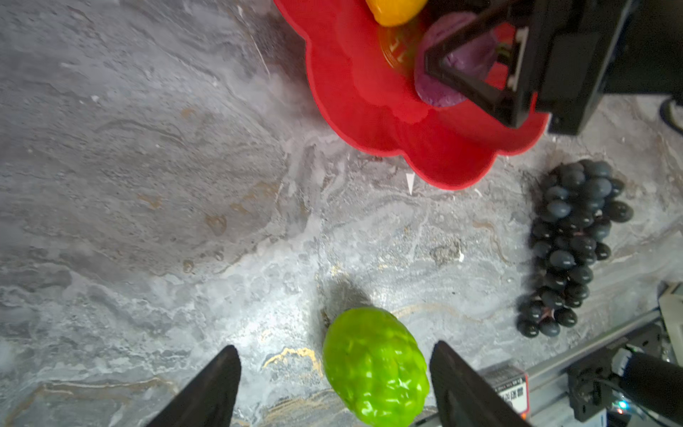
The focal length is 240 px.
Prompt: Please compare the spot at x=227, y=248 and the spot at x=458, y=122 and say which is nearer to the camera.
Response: the spot at x=227, y=248

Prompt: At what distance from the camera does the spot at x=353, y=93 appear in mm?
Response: roughly 197 mm

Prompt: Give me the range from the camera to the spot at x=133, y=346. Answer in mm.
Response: roughly 163 mm

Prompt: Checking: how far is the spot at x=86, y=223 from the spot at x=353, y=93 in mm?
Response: roughly 205 mm

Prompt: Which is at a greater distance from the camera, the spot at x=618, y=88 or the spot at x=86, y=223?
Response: the spot at x=86, y=223

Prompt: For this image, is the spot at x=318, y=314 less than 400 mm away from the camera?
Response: yep

